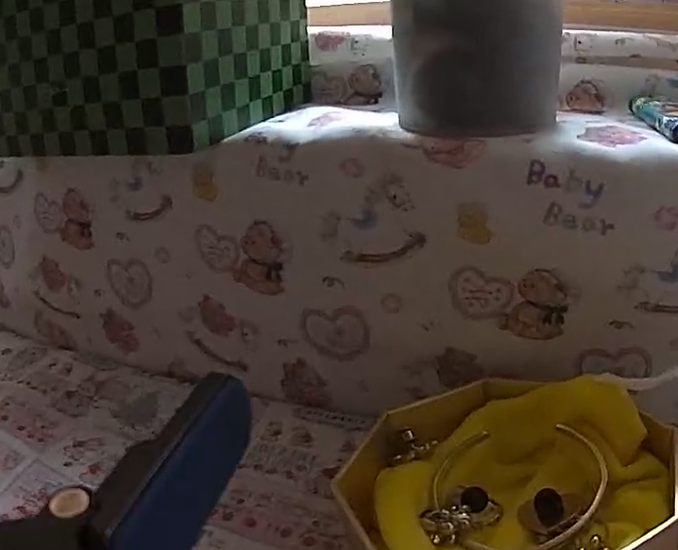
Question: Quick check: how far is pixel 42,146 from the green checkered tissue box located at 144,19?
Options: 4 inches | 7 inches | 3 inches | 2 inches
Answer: 4 inches

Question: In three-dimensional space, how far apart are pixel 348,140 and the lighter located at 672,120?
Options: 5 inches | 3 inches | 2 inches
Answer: 5 inches

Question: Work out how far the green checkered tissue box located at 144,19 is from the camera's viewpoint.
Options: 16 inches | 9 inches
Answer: 9 inches

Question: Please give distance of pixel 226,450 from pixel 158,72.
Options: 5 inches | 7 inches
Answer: 7 inches

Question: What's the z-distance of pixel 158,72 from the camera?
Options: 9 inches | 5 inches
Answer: 9 inches

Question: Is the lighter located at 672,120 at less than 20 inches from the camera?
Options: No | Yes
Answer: Yes

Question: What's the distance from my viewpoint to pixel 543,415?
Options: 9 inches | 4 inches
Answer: 9 inches

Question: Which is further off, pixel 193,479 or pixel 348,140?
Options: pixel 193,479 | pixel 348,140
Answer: pixel 348,140

